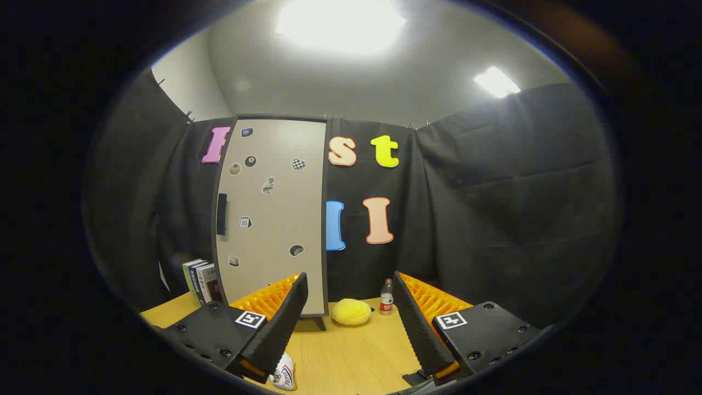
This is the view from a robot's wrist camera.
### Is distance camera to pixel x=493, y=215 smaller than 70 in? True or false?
True

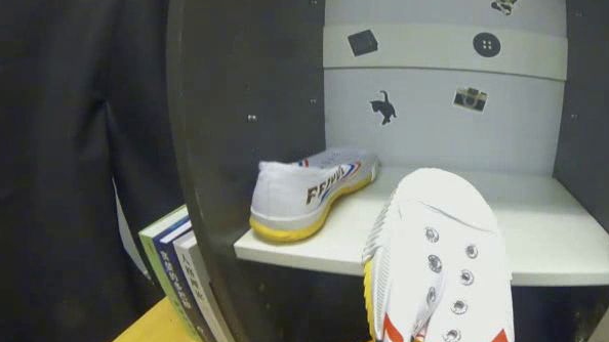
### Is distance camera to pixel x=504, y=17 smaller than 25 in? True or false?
True

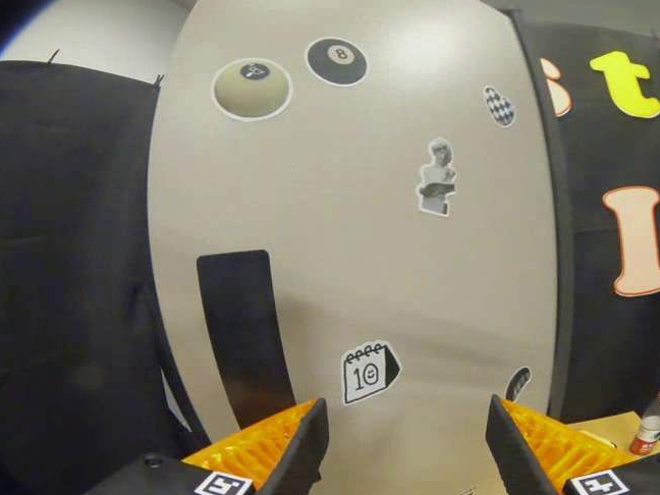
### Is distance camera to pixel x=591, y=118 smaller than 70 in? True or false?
True

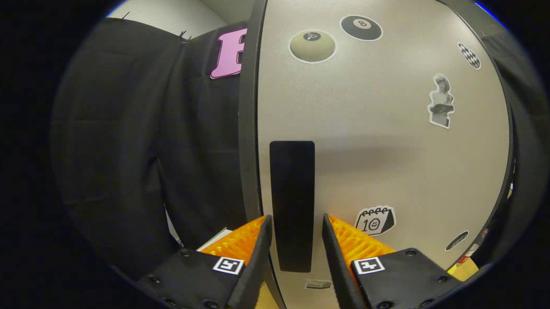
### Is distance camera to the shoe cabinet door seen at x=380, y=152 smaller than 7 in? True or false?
True

